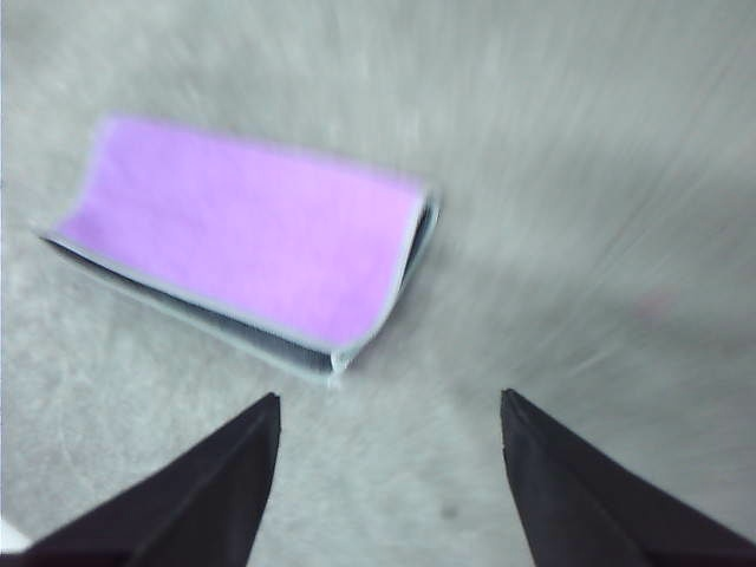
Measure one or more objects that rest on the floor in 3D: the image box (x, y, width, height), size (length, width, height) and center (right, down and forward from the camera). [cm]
1. purple cloth: [52, 118, 373, 232], [23.4, 10.5, 1.7], [-9.1, -3.8, 32.4] cm

